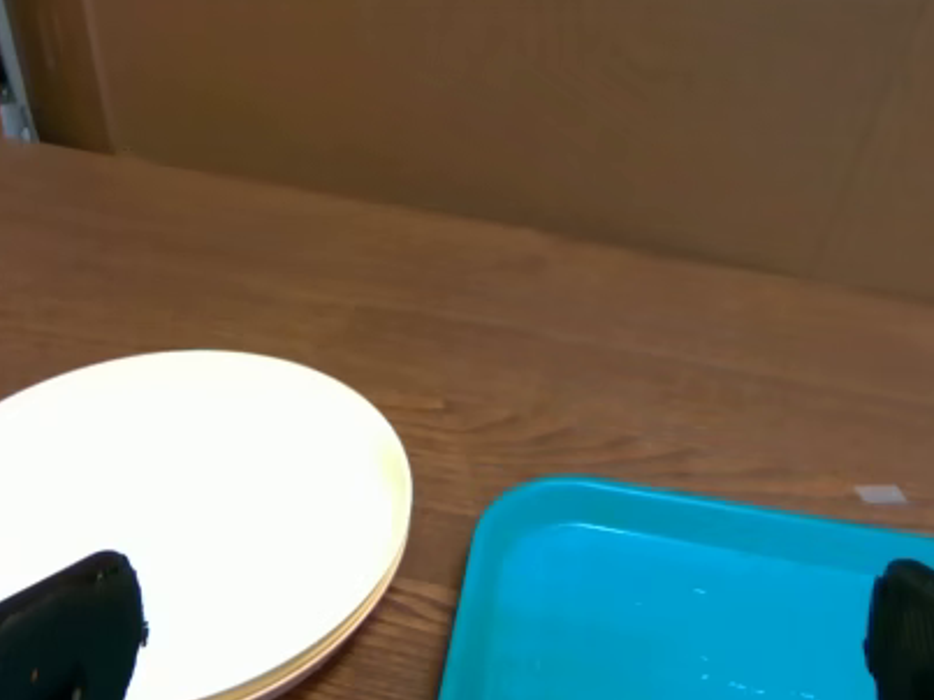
[INFO] remaining gripper advance to the white plate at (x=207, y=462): 8.0 inches
[INFO] lateral move to align with the white plate: 5.3 inches to the left
